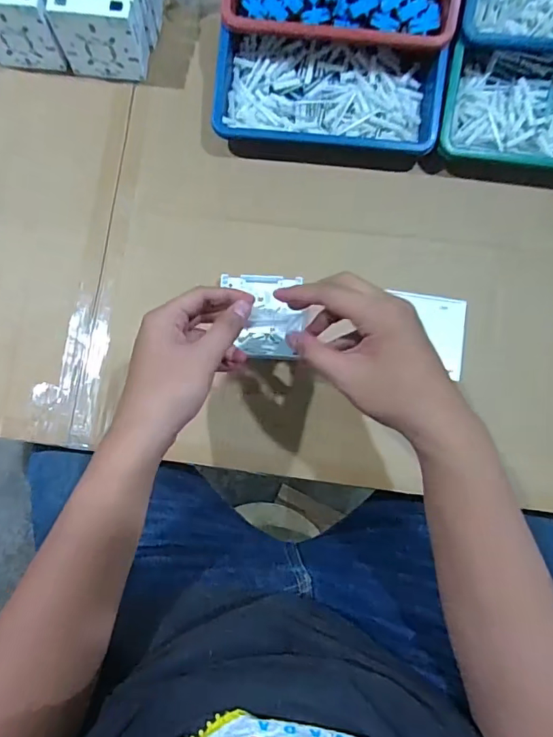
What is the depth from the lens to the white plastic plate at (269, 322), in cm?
49.7
